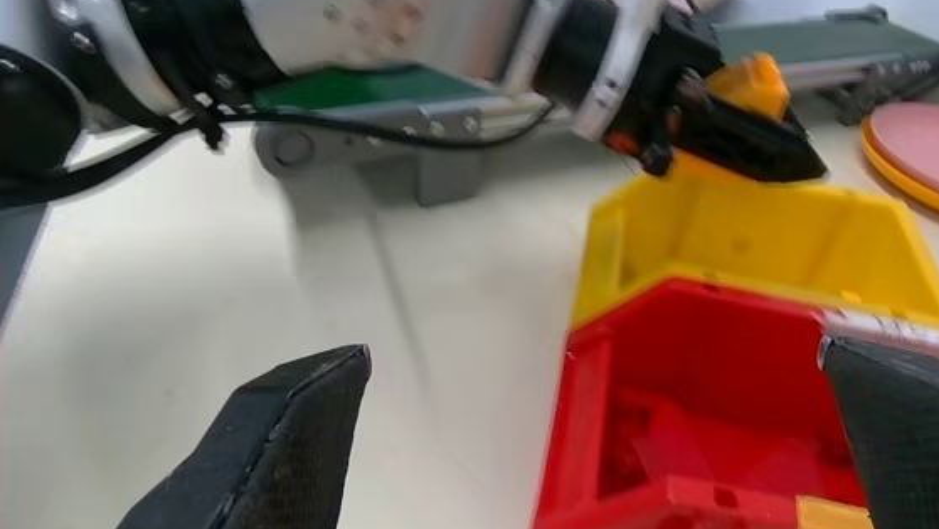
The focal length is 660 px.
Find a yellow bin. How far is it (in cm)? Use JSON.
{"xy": [825, 245], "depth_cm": 38.8}
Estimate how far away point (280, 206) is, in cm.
42.2
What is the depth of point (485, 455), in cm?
30.3
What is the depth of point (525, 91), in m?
0.285
